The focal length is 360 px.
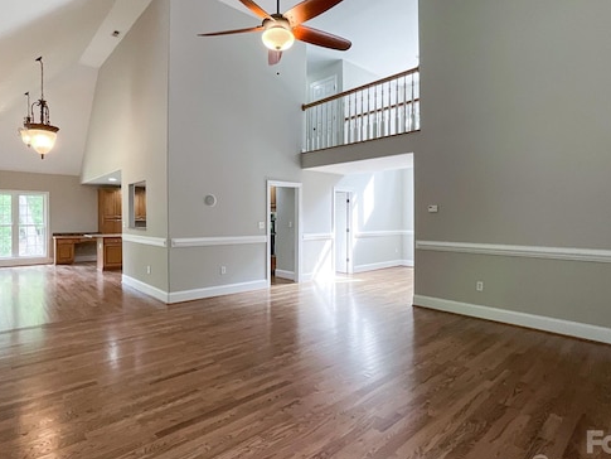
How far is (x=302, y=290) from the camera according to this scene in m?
6.51

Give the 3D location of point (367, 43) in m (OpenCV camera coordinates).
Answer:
(1.37, -4.11, 7.65)

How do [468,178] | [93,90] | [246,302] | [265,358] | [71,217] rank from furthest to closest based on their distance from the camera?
[71,217] → [93,90] → [246,302] → [468,178] → [265,358]

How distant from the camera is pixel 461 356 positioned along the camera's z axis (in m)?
3.47

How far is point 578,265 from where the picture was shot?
3885mm

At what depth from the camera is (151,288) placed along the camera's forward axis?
6053mm

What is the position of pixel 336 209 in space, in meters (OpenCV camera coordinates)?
(0.74, -0.48, 8.32)

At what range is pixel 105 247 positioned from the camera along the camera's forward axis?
9.06m

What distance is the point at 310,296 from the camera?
6027 mm

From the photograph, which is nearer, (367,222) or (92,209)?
(367,222)

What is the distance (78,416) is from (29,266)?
9447 millimetres

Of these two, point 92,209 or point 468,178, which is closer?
point 468,178

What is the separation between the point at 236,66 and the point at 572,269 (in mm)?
5642

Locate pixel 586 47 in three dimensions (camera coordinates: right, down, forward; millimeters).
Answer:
(3025, -1964, 3680)

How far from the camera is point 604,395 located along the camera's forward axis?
2.73 meters

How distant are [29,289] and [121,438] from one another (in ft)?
19.8

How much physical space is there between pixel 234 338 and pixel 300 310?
132 cm

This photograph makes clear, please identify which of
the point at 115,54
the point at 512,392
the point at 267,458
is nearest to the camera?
the point at 267,458

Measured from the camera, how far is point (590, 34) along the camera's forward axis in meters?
3.65

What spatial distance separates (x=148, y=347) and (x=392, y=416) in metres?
2.56

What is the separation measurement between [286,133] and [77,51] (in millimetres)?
4543

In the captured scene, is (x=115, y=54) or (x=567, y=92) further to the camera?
(x=115, y=54)

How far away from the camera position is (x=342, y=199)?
839 centimetres
